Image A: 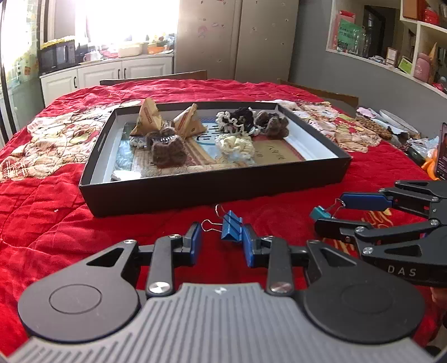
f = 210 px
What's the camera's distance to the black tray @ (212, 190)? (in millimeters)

approx. 197 millimetres

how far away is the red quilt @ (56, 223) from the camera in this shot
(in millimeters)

approx. 162 millimetres

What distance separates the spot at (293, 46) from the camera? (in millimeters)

approx. 1364 millimetres

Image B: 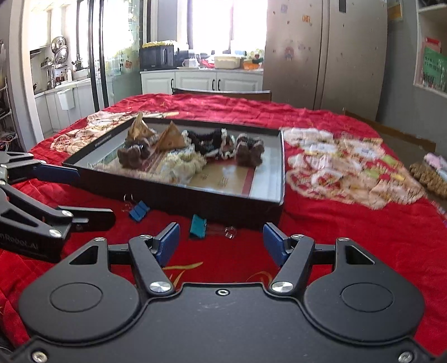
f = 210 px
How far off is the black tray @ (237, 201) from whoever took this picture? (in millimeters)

approx. 201 millimetres

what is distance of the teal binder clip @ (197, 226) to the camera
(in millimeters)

approx. 215 millimetres

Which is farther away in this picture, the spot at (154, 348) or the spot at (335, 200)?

the spot at (335, 200)

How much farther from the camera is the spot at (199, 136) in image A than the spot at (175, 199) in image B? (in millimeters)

97 millimetres

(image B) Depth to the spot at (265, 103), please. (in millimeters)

approx. 663 millimetres

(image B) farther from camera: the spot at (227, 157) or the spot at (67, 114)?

the spot at (67, 114)

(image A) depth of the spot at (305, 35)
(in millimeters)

approx. 1265 millimetres

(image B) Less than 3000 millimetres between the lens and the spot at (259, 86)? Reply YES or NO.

YES

